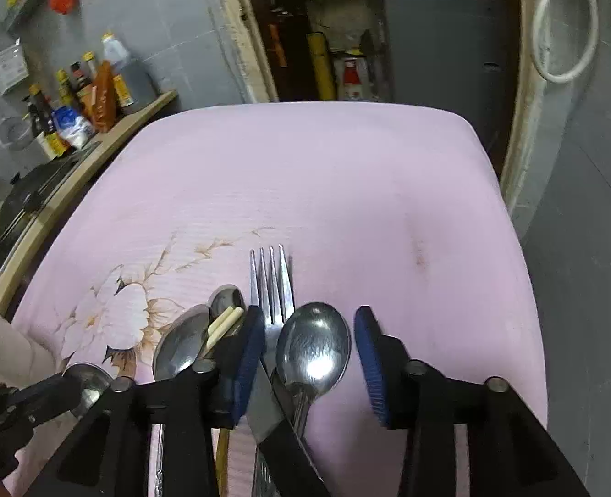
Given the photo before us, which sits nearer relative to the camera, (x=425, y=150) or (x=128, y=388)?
(x=128, y=388)

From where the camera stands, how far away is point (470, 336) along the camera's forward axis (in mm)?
114

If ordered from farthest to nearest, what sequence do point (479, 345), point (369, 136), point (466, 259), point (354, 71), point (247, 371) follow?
1. point (354, 71)
2. point (369, 136)
3. point (466, 259)
4. point (479, 345)
5. point (247, 371)

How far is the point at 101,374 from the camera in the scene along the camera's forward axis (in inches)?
4.49

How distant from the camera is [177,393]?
65 mm

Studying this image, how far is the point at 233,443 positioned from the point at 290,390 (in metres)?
0.040

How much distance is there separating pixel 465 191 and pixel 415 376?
148 millimetres

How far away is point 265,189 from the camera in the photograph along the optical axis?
8.42 inches

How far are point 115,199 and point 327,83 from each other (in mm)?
1508

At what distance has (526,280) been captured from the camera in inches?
5.00

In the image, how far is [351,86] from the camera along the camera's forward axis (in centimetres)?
136.7

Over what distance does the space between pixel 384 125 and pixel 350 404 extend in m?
0.235

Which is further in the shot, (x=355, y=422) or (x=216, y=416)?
(x=355, y=422)

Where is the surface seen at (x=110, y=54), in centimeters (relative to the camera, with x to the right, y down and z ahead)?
(-50.8, -49.7, 46.4)

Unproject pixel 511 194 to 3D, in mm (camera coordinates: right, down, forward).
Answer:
(656, -165, 709)

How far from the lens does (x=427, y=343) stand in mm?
118

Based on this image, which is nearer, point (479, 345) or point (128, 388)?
point (128, 388)

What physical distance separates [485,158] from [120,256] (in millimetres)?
331

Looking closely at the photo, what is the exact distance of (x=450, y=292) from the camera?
13.1cm

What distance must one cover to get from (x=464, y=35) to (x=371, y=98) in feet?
2.626

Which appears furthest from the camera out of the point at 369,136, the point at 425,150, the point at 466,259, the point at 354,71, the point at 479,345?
the point at 354,71

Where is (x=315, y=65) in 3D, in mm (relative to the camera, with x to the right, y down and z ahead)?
(57, -1012, 1327)

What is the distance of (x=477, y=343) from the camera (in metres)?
0.111
